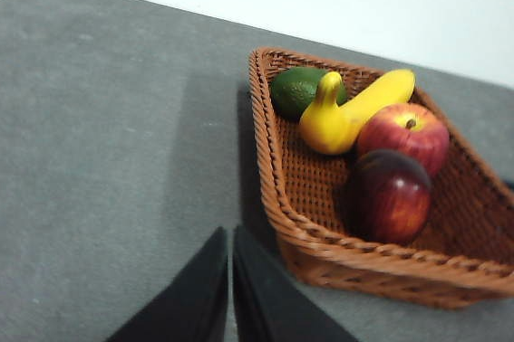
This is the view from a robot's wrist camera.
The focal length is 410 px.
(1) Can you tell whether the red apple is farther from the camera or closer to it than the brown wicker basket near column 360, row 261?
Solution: farther
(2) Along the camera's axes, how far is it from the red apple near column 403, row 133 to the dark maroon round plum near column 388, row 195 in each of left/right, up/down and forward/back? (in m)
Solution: left by 0.034 / down by 0.042 / back by 0.056
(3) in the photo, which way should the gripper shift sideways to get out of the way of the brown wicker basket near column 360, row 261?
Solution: left
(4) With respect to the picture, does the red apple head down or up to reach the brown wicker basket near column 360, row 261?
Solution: down
